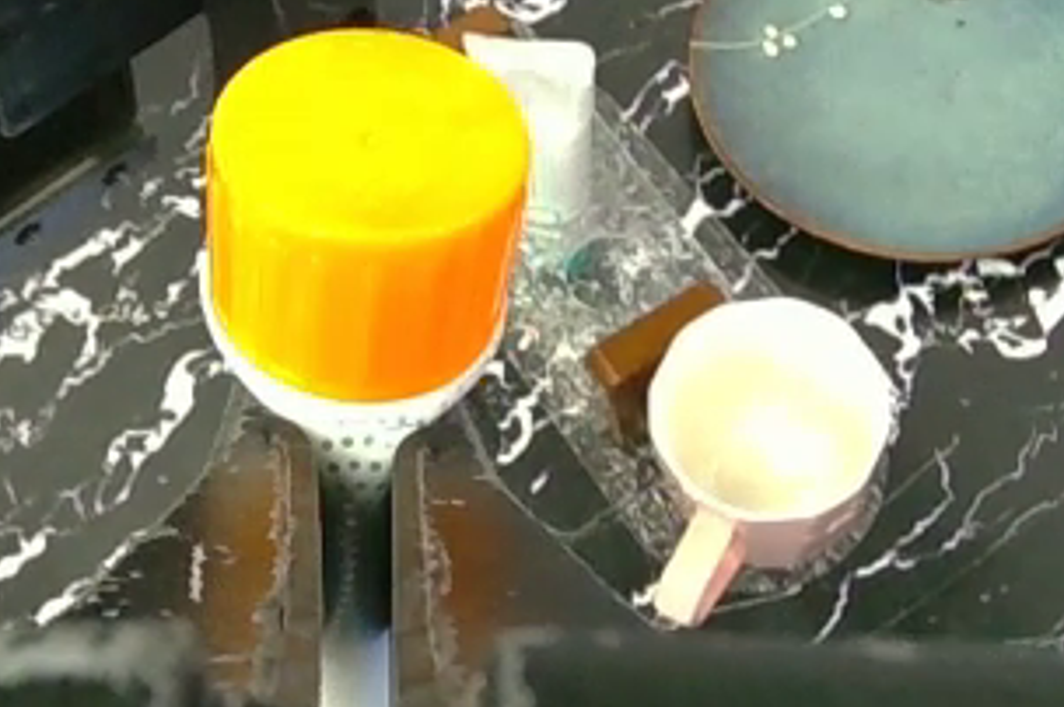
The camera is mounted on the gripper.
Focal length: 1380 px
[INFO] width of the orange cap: 2.5 cm
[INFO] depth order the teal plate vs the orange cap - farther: The teal plate
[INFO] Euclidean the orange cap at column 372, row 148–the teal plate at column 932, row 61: 60.9 cm
